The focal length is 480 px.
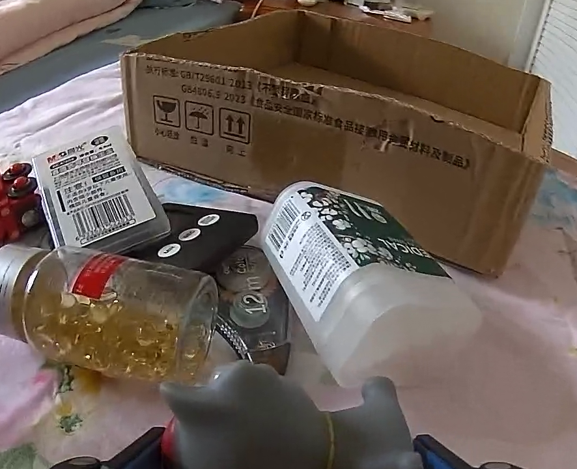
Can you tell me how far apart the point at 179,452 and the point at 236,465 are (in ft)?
0.049

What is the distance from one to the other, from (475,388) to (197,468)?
0.133 meters

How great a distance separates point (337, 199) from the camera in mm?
204

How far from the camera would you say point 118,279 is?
0.530 feet

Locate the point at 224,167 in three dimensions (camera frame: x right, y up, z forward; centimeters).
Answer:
(-3.8, 4.1, 29.0)

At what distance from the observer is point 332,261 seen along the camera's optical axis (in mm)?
169

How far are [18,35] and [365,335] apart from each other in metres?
0.922

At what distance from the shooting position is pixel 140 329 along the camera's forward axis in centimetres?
15.6

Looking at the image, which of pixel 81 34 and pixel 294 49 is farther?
pixel 81 34

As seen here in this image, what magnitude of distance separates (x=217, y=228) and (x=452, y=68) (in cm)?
31.3

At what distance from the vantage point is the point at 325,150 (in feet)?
0.831

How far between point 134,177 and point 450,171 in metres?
0.156

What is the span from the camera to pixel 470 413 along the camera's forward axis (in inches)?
7.04

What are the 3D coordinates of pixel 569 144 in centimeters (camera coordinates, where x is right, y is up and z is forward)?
(56.6, 20.9, 86.7)

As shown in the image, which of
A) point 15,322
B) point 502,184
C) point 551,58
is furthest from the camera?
point 551,58

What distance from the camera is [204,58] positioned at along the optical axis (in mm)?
356

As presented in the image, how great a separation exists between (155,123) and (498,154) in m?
0.201

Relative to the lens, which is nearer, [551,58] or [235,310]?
[235,310]

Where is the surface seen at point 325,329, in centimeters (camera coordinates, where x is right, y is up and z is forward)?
(1.3, -3.2, 16.4)

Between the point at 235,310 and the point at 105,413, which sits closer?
the point at 105,413

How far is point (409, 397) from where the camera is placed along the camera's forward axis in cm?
18.4

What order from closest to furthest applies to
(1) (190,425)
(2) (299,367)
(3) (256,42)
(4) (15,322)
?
1. (1) (190,425)
2. (4) (15,322)
3. (2) (299,367)
4. (3) (256,42)

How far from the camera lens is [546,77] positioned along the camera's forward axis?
3.722 ft
